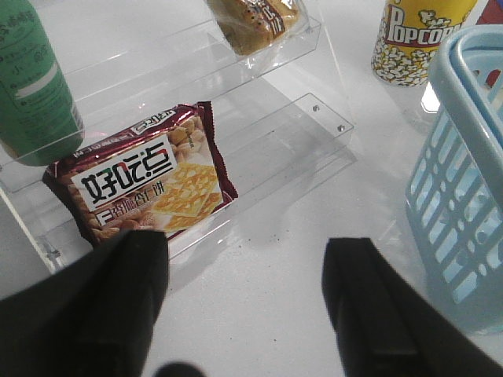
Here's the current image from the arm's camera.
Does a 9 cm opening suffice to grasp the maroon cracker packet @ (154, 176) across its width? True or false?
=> false
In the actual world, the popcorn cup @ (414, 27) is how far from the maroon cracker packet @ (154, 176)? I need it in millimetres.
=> roughly 371 mm
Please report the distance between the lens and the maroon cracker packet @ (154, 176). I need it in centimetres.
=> roughly 32.6 cm
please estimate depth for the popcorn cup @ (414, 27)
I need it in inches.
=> roughly 19.0 in
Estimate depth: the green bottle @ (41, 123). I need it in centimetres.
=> roughly 29.0 cm
